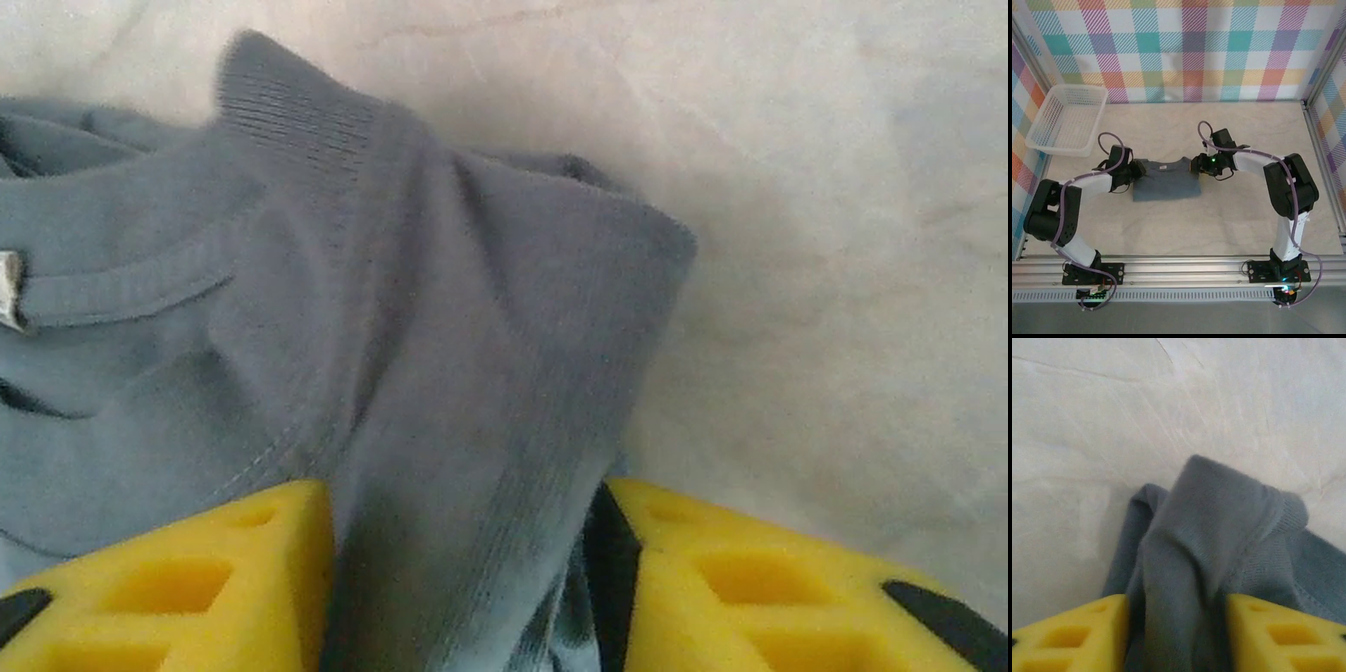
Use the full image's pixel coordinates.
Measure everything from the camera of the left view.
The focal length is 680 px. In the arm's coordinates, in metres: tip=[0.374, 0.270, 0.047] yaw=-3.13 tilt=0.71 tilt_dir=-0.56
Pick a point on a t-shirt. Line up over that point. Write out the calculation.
T-shirt: pixel (457, 345)
Going straight down, the gripper lands at: (459, 515)
Gap right in the picture ≈ 0.000 m
Gap up in the picture ≈ 0.024 m
Picture right, in the arm's axes = (cos(yaw), sin(yaw)) = (cos(-3.13), sin(-3.13)) = (-1.000, -0.012)
Picture up, in the arm's axes = (-sin(yaw), cos(yaw)) = (0.012, -1.000)
Move = gap right · picture right + gap up · picture up = 0.000 · (-1.000, -0.012) + 0.024 · (0.012, -1.000) = (0.000, -0.024) m
Target = tip + move = (0.374, 0.270) + (0.000, -0.024) = (0.374, 0.246) m
Length of the move = √(0.000² + (-0.024)²) = 0.024 m
Lined up before the move (within 0.02 m)? 0.024 ≥ 0.02, so no
